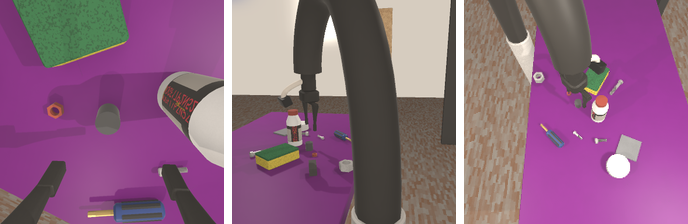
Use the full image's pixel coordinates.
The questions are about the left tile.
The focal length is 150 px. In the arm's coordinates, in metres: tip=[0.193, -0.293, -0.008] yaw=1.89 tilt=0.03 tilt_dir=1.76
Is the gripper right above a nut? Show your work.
Nut: at (52, 112)
Spot straight below the gripper: (113, 122)
Offset right in the picture ≈ -0.059 m
Offset up in the picture ≈ 0.010 m
Picture right, in the arm's axes = (cos(yaw), sin(yaw)) = (cos(1.89), sin(1.89)) = (-0.314, 0.949)
Picture up, in the arm's axes = (-sin(yaw), cos(yaw)) = (-0.949, -0.314)
Move = offset right · picture right + offset up · picture up = -0.059 · (-0.314, 0.949) + 0.010 · (-0.949, -0.314) = (0.009, -0.059) m
Goal = tip + move = (0.193, -0.293) + (0.009, -0.059) = (0.202, -0.352) m
Length of the move = √(0.009² + (-0.059)²) = 0.060 m
Lined up (within 0.02 m)? 0.060 ≥ 0.02, so no
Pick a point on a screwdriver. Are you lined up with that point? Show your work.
Screwdriver: at (134, 211)
Spot straight below the gripper: (113, 122)
Offset right in the picture ≈ 0.027 m
Offset up in the picture ≈ -0.107 m
Picture right, in the arm's axes = (cos(yaw), sin(yaw)) = (cos(1.89), sin(1.89)) = (-0.314, 0.949)
Picture up, in the arm's axes = (-sin(yaw), cos(yaw)) = (-0.949, -0.314)
Move = offset right · picture right + offset up · picture up = 0.027 · (-0.314, 0.949) + (-0.107) · (-0.949, -0.314) = (0.093, 0.059) m
Goal = tip + move = (0.193, -0.293) + (0.093, 0.059) = (0.286, -0.234) m
Length of the move = √(0.093² + 0.059²) = 0.110 m
Lined up (within 0.02 m)? 0.110 ≥ 0.02, so no
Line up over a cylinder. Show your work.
Cylinder: at (107, 119)
Spot straight below the gripper: (113, 122)
Offset right in the picture ≈ -0.006 m
Offset up in the picture ≈ 0.014 m
Picture right, in the arm's axes = (cos(yaw), sin(yaw)) = (cos(1.89), sin(1.89)) = (-0.314, 0.949)
Picture up, in the arm's axes = (-sin(yaw), cos(yaw)) = (-0.949, -0.314)
Move = offset right · picture right + offset up · picture up = -0.006 · (-0.314, 0.949) + 0.014 · (-0.949, -0.314) = (-0.011, -0.010) m
Goal = tip + move = (0.193, -0.293) + (-0.011, -0.010) = (0.182, -0.303) m
Length of the move = √((-0.011)² + (-0.010)²) = 0.015 m
Lined up before the move (within 0.02 m)? 0.015 < 0.02, so yes
